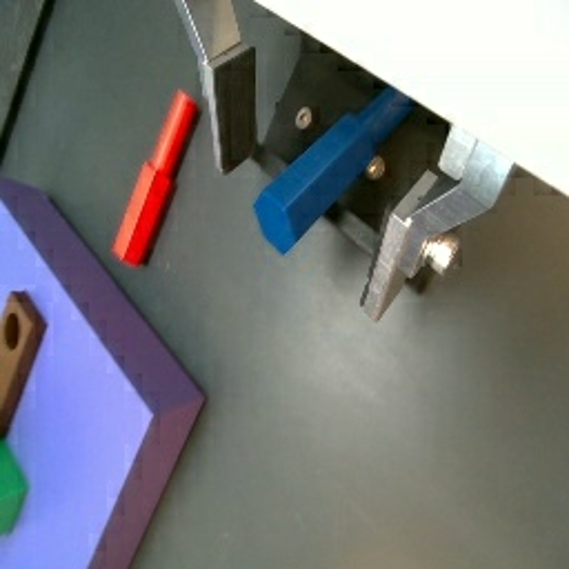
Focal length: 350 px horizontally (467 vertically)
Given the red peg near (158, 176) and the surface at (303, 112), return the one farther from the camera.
The red peg near (158, 176)
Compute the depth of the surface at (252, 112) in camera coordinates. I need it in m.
0.166 m
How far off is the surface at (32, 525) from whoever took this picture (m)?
0.229 m
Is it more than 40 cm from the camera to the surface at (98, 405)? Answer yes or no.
No
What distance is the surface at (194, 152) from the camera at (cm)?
25.7 cm
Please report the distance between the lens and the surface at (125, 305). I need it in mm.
262 mm
